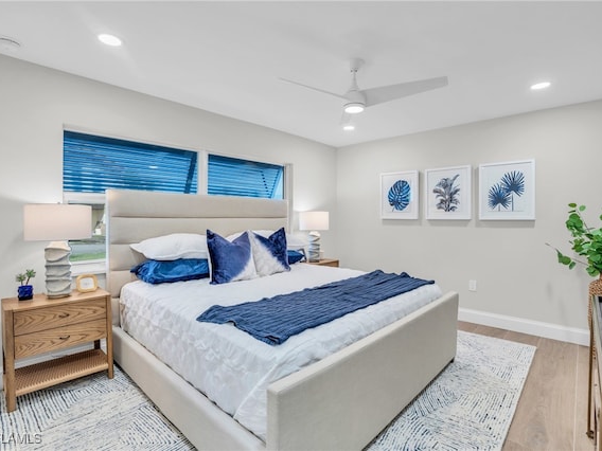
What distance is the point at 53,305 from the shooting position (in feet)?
7.39

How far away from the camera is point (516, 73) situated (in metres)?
2.58

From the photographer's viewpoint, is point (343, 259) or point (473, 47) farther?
point (343, 259)

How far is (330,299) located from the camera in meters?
2.18

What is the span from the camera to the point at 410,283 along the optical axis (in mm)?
2650

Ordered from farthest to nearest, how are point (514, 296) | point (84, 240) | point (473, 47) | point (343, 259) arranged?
1. point (343, 259)
2. point (514, 296)
3. point (84, 240)
4. point (473, 47)

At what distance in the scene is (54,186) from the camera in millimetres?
2658

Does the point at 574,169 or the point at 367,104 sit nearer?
the point at 367,104

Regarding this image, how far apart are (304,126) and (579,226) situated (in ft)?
10.0

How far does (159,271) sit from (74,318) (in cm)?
63

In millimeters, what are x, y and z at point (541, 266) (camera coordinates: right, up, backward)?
(2584, -439, -3464)

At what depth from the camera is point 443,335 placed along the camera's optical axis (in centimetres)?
251

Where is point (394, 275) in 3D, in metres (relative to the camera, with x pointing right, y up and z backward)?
(0.84, -0.45, -2.92)

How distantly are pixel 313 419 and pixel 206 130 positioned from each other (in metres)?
3.12

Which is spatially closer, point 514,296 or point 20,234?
point 20,234

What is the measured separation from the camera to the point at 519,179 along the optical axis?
3561mm

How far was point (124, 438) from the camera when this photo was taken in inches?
73.4

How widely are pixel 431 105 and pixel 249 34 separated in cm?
208

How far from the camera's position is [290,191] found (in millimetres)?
4633

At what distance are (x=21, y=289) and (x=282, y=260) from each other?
2.00 metres

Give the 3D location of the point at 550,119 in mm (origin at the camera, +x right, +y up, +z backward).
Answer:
(2622, 1118, -3379)

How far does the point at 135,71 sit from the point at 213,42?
2.85 ft

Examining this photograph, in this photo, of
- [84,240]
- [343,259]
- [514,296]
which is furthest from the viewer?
[343,259]
